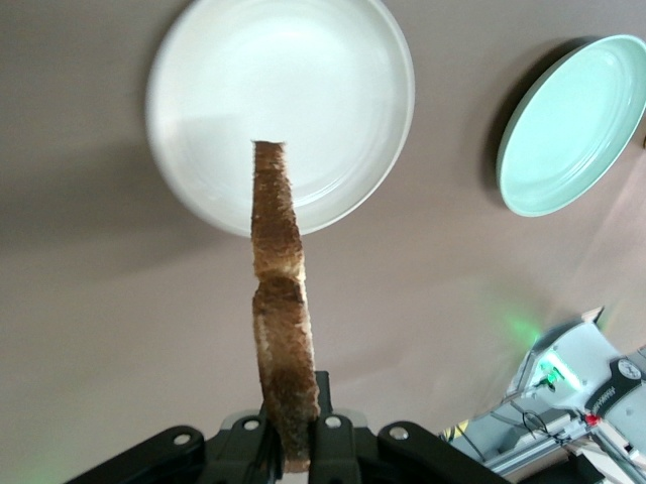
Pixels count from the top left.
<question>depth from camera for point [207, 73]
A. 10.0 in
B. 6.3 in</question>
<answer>A. 10.0 in</answer>
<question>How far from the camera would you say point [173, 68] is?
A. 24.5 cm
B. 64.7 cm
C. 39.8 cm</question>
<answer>A. 24.5 cm</answer>
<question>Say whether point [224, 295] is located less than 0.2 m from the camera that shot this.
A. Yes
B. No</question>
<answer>B. No</answer>
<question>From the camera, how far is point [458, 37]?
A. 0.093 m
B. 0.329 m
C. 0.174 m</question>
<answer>B. 0.329 m</answer>
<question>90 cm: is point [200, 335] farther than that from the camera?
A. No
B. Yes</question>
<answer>A. No</answer>
